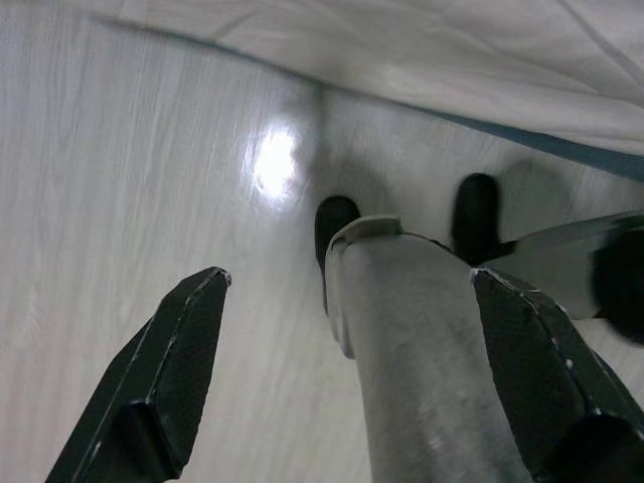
Estimate the distance between the camera and pixel <240, 345>. Use millimetres.
632
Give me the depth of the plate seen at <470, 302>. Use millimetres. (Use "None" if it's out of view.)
None
is the camera less than 800 mm away from the pale wood-grain floor seen at <131, 180>
(Use "None" if it's out of view.)
yes
